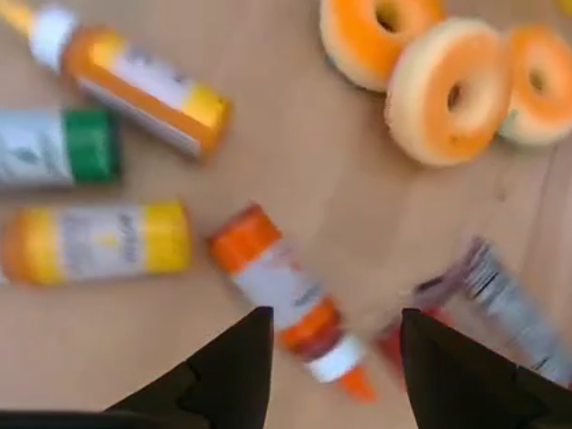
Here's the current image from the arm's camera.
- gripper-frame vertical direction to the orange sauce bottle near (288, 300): down
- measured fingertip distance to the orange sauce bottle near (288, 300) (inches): 4.3
